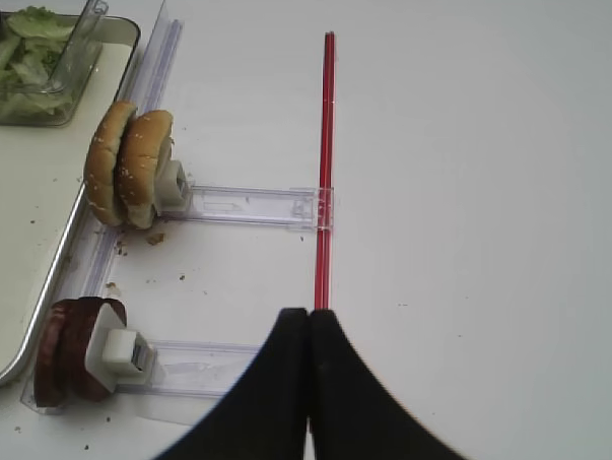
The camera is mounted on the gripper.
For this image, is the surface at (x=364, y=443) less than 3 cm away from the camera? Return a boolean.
False
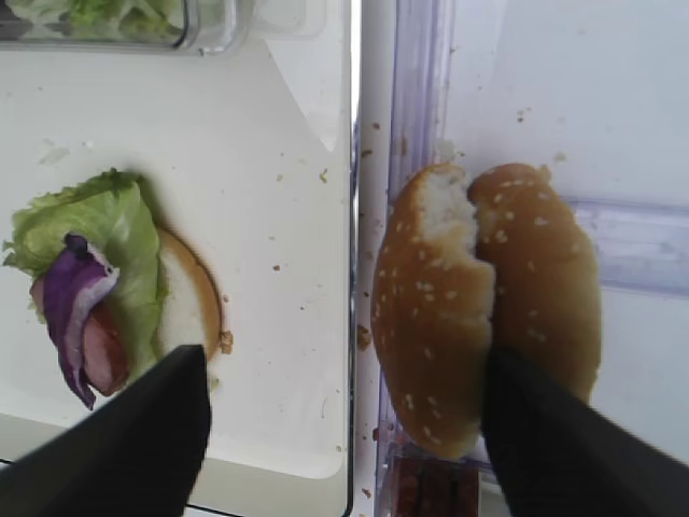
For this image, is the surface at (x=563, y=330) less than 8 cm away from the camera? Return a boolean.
False
